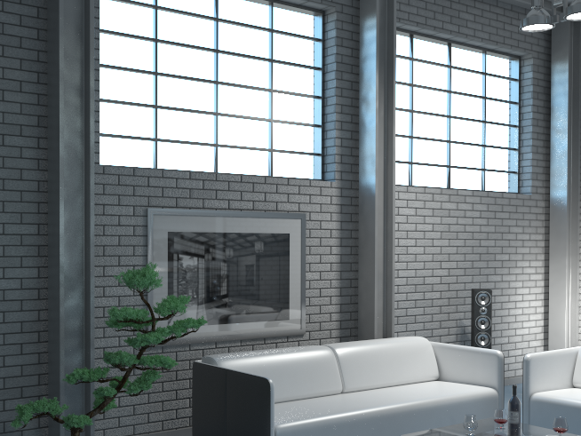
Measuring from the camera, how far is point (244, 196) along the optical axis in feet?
20.5

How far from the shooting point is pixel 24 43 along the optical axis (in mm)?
5152

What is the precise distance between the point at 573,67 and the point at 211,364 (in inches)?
221

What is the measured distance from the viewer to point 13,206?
5065mm

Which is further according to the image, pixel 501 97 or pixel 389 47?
pixel 501 97

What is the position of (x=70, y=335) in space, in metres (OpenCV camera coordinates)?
(-1.44, 0.77, 5.06)

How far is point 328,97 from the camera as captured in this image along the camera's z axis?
6941 mm

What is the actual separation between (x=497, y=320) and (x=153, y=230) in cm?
411

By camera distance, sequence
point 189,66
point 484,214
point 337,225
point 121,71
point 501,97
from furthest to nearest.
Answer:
point 501,97
point 484,214
point 337,225
point 189,66
point 121,71

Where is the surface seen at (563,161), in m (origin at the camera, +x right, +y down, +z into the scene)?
(2.87, -0.59, 8.52)

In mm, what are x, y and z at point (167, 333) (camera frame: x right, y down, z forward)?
(-679, 637, 4291)

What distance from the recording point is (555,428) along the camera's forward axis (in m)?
4.74

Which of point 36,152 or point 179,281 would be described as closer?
point 36,152

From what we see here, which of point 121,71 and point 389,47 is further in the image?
point 389,47

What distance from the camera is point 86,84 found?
5.15 meters

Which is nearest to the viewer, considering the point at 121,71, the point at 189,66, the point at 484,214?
the point at 121,71

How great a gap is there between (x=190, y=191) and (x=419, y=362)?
2265 millimetres

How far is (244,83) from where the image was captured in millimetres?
6505

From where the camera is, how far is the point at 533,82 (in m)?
8.64

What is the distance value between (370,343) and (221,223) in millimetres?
1475

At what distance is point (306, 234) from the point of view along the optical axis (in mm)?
6622

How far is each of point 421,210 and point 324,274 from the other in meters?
1.33

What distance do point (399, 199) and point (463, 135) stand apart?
1351 mm
